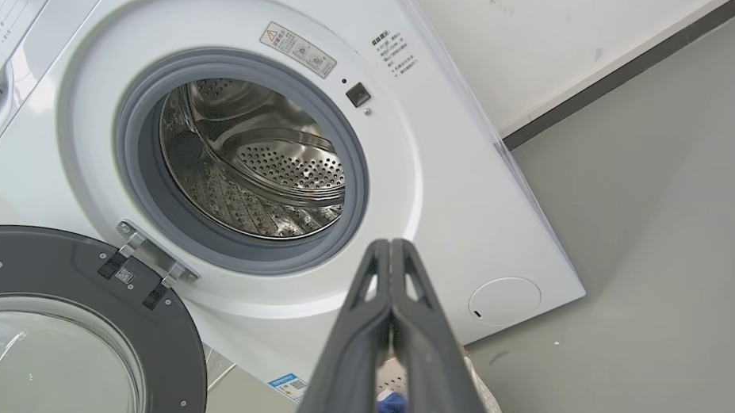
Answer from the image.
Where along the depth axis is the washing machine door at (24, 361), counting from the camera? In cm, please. roughly 46.4 cm
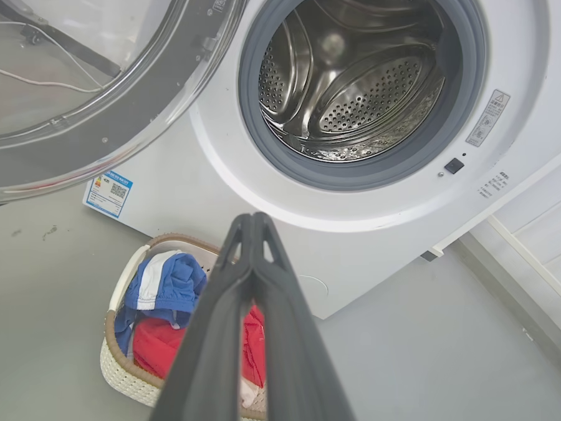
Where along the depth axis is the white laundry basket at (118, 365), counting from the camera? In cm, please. roughly 36.5 cm
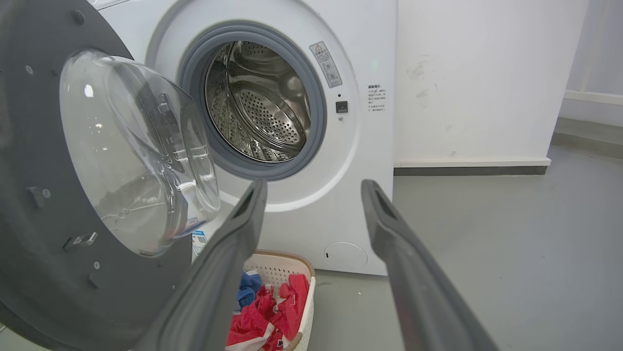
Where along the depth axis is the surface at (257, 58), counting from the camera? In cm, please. roughly 81.7 cm
